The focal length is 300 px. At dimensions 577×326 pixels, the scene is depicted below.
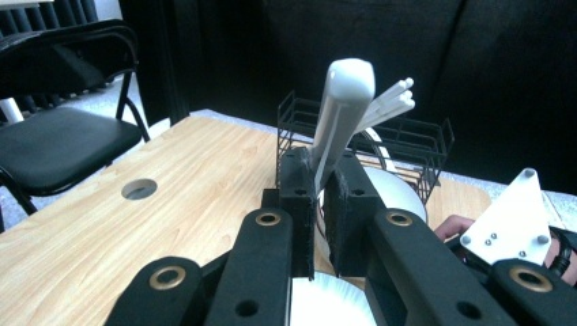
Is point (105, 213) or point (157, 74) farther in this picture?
point (157, 74)

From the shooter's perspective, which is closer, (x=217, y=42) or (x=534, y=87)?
(x=534, y=87)

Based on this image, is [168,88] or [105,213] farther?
[168,88]

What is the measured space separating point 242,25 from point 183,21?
279 millimetres

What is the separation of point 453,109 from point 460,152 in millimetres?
213

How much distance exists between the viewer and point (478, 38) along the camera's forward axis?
3.423 ft

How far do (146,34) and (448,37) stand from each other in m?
1.229

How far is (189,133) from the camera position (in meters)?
0.587

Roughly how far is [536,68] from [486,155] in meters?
0.380

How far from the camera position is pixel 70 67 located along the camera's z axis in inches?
27.20

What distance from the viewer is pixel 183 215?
1.340 ft

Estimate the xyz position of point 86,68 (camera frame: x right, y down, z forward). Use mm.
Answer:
(-505, -238, 732)

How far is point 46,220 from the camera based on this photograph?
1.258 ft

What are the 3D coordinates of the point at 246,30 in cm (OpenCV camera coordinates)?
(-19.2, -61.5, 135.8)

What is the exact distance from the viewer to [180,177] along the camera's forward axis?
0.474m

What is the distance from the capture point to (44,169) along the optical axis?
75.3cm

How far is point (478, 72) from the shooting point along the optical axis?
1100mm

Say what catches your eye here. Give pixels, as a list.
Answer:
- wire rack (422, 146)
- smooth white spoon (340, 107)
